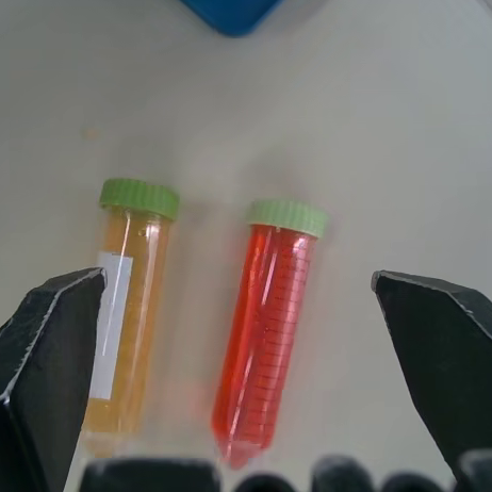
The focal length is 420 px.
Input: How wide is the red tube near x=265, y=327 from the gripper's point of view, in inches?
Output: 1.1 inches
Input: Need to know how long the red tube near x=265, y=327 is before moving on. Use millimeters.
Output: 119 millimeters
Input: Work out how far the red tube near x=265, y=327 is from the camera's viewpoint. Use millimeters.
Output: 181 millimeters
